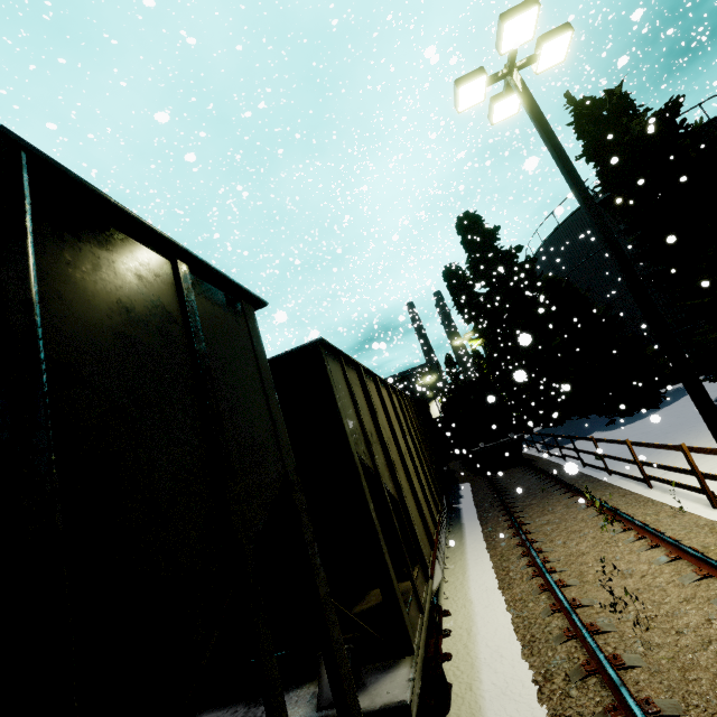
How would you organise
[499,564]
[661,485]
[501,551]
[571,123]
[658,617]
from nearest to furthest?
[658,617] → [499,564] → [501,551] → [661,485] → [571,123]

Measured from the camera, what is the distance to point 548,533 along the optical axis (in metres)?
8.62

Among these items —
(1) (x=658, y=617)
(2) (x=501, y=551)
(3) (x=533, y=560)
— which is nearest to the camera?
(1) (x=658, y=617)

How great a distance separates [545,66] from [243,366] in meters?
9.89

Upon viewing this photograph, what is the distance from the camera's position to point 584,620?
16.6 ft

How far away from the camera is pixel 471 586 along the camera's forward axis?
23.8 ft

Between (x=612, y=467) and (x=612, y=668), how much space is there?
11.2 metres

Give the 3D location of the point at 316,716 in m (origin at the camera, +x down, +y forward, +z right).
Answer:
(2.63, 2.63, -0.31)

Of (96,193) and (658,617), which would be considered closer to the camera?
(96,193)

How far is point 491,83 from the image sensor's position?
7.87 metres

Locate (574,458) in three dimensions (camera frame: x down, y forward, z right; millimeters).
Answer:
(4385, 15680, 9432)

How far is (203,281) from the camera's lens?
1.99m

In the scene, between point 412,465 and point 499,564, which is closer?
point 412,465

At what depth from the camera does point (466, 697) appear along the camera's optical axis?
4320 millimetres

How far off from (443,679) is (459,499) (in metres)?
12.9

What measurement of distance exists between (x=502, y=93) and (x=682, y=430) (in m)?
12.7

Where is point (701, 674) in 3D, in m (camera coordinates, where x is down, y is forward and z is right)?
(3.22, 3.65, 3.49)

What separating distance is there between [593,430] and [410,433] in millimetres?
16813

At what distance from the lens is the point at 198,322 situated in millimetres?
1737

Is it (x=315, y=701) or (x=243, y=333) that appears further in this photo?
(x=315, y=701)

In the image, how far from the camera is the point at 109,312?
1.29 meters

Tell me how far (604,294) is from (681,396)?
26.9 feet

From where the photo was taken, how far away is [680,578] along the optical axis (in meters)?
5.27
